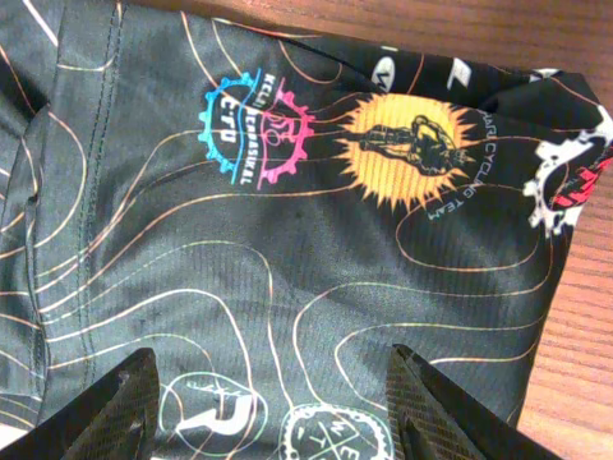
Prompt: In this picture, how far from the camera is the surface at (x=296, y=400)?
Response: I'd say 15.9 centimetres.

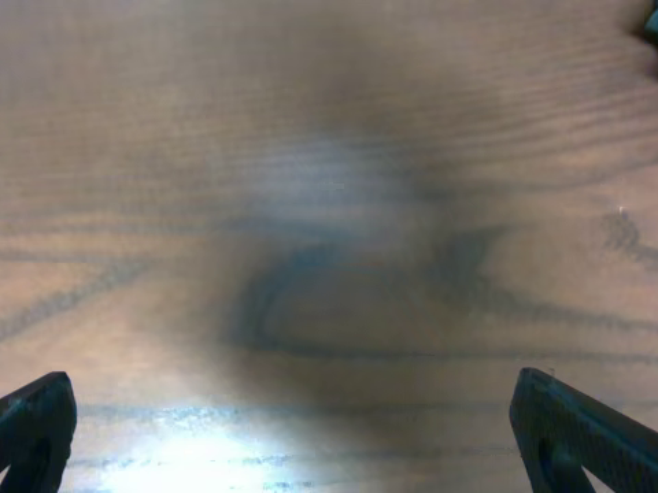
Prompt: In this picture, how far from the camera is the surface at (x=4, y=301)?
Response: I'd say 18.3 centimetres.

